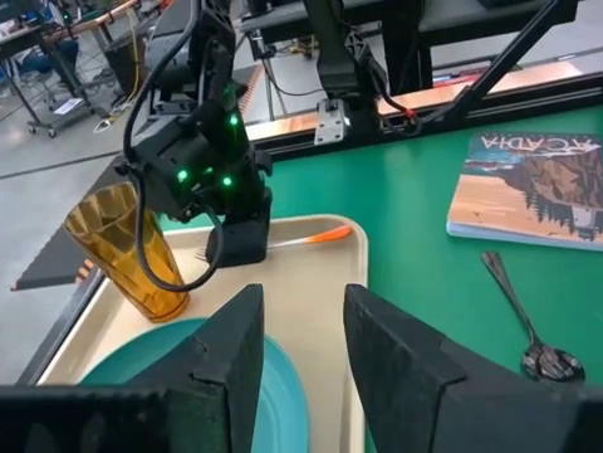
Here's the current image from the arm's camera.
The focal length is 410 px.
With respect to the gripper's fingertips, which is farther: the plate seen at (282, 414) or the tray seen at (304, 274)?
the tray
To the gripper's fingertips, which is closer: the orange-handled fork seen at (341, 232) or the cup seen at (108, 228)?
the cup
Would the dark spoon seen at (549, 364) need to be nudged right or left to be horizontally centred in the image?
left
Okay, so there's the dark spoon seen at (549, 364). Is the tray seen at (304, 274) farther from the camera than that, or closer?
farther
